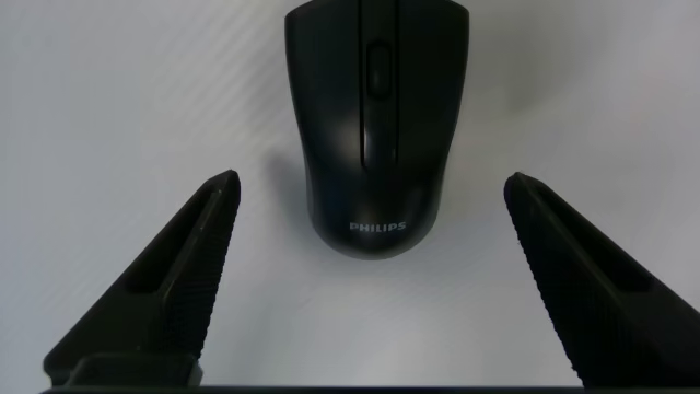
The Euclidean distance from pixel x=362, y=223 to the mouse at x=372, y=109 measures 4.2 centimeters.
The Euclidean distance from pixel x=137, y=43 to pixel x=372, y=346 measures 19.3 centimeters.
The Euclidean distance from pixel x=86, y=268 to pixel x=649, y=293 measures 23.1 centimeters.
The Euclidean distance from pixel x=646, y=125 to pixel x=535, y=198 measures 9.0 centimeters.
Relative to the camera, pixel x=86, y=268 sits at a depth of 18.6 centimeters.
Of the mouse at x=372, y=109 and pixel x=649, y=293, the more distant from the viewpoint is the mouse at x=372, y=109.
